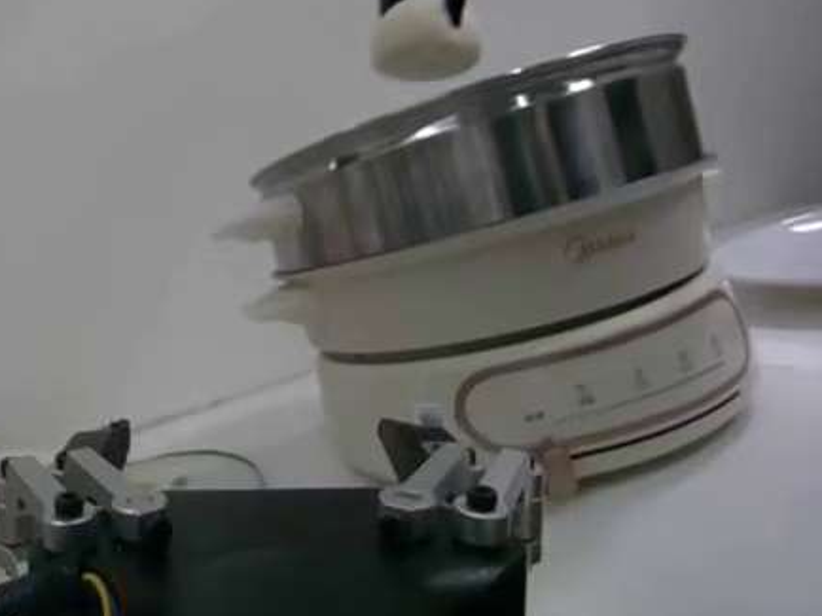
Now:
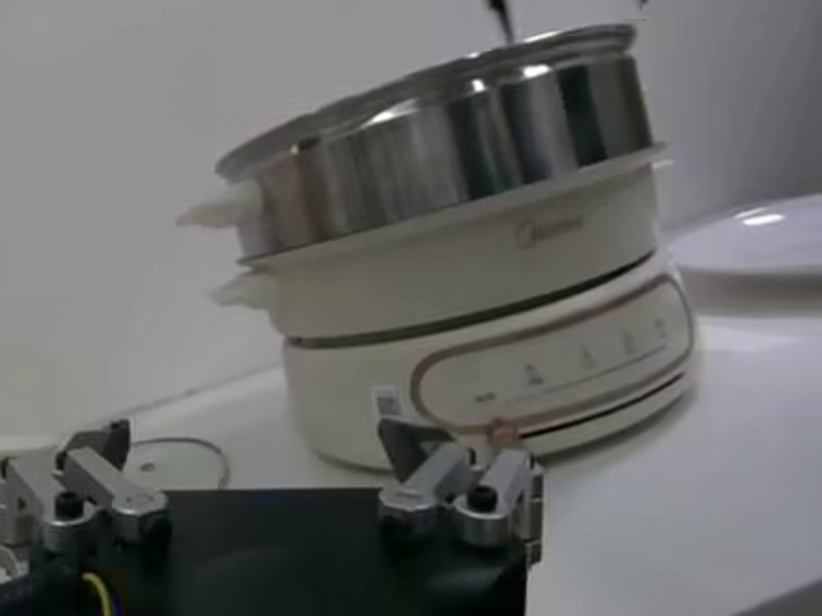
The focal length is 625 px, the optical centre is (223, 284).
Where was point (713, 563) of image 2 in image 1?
[790, 599]
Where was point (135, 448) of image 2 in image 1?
[161, 458]
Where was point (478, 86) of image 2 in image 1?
[522, 101]
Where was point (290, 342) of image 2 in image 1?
[325, 356]
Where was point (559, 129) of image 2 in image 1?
[608, 143]
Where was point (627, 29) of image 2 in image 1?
[677, 38]
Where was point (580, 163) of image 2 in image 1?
[629, 178]
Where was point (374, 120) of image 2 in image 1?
[414, 136]
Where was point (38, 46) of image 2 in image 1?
[66, 58]
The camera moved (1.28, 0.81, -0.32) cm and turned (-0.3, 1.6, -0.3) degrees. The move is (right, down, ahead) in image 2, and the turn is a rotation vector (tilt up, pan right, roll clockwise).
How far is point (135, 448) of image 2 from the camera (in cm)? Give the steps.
Match in image 1: (161, 458)
Lens distortion: small
Corrected for the turn = (161, 458) rotated by (0.3, -1.6, 0.3) degrees = (143, 455)
Disparity in x = 143 - 135 = 8 px, too small to triangulate
Depth by eye ≈ 62.2 cm
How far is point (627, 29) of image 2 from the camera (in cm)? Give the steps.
Match in image 1: (677, 38)
Lens distortion: small
Corrected for the turn = (677, 38) rotated by (0.3, -1.6, 0.3) degrees = (653, 41)
Disparity in x = 653 - 627 = 26 px
Pixels from centre = 653 - 223 = 430 px
Depth = (focal length * move right - pixels from centre * move ahead) / disparity = (625 * 1.28 - 430 * (-0.32)) / 26 = (800 - (-137.6)) / 26 = 937.6 / 26 = 36.1 cm
